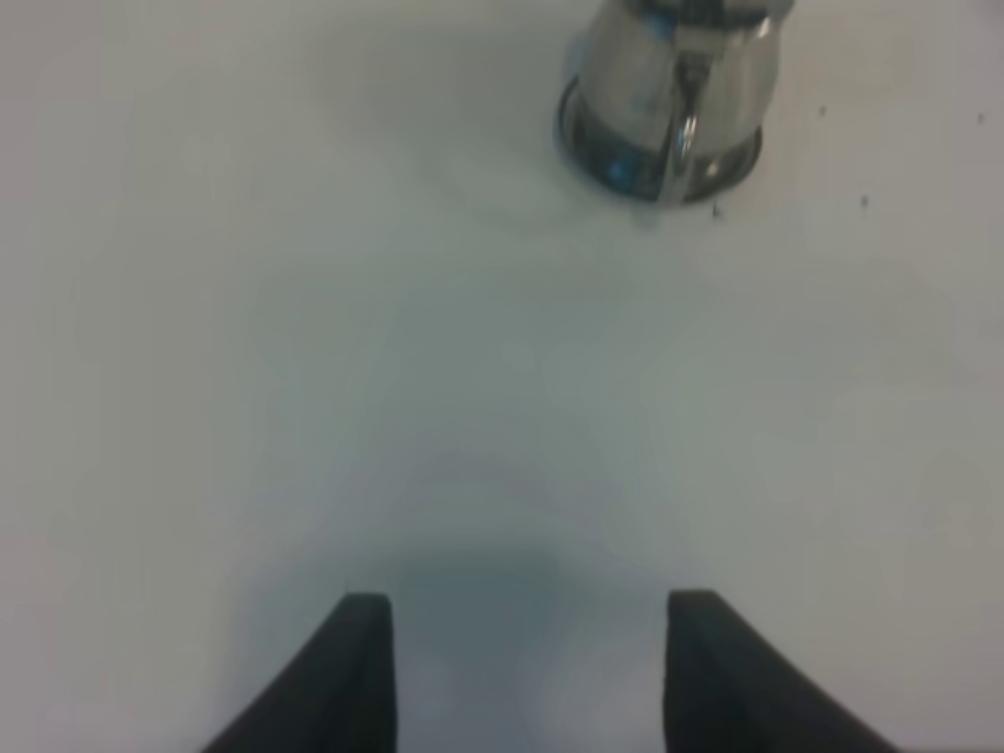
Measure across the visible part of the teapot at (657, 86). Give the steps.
Real size: about 8.2 cm
Edges: (575, 68), (767, 112)
Size in the image = sqrt((767 - 575)^2 + (112 - 68)^2) = 197 px
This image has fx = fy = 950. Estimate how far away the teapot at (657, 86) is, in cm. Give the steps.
Depth = focal length * real size / size in the image = 950 * 8.2 / 197 = 39.5 cm
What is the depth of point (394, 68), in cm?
45.0
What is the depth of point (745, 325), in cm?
39.5
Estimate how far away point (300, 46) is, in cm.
45.5
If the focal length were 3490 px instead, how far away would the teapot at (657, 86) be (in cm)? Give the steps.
Depth = focal length * real size / size in the image = 3490 * 8.2 / 197 = 145.3 cm
